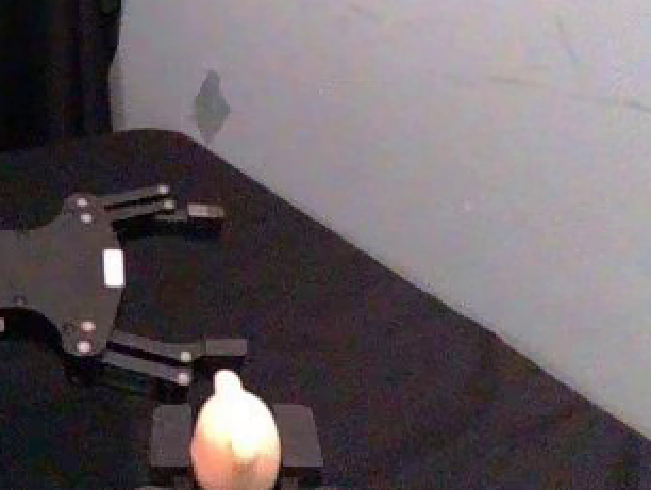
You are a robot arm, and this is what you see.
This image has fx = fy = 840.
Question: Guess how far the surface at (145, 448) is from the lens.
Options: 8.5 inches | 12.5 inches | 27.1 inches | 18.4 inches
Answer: 18.4 inches

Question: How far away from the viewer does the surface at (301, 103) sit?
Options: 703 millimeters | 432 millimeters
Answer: 703 millimeters

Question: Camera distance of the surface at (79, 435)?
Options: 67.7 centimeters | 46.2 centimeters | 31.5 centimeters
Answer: 46.2 centimeters

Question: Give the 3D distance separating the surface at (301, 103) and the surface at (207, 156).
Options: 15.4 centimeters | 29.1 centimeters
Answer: 15.4 centimeters

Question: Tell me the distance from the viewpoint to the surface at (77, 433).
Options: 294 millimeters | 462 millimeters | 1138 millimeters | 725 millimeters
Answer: 462 millimeters

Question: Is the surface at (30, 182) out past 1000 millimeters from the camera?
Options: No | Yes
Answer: No

